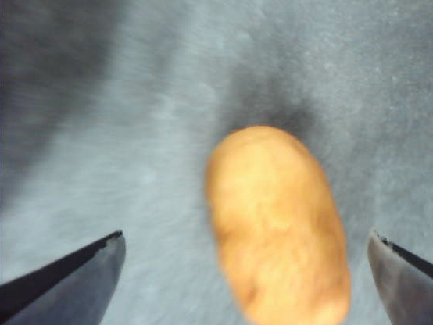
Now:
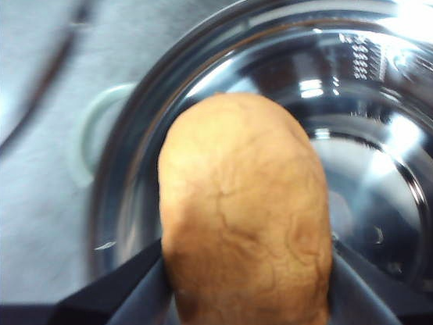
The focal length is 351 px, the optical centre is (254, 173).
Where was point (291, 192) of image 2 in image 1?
moved
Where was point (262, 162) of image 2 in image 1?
moved
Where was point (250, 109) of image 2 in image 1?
moved
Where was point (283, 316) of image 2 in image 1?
moved
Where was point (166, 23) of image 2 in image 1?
out of view
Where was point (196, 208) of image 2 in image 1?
moved
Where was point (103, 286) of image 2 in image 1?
on the gripper
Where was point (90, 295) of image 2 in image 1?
on the gripper
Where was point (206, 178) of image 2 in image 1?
moved
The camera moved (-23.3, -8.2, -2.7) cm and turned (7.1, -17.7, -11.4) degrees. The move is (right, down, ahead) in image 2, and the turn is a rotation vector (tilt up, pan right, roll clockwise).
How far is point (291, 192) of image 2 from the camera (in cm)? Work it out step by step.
In image 1: it moved, so can't triangulate
Estimated depth ~ 9.4 cm
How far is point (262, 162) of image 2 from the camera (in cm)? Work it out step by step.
In image 1: it moved, so can't triangulate
Estimated depth ~ 9.4 cm
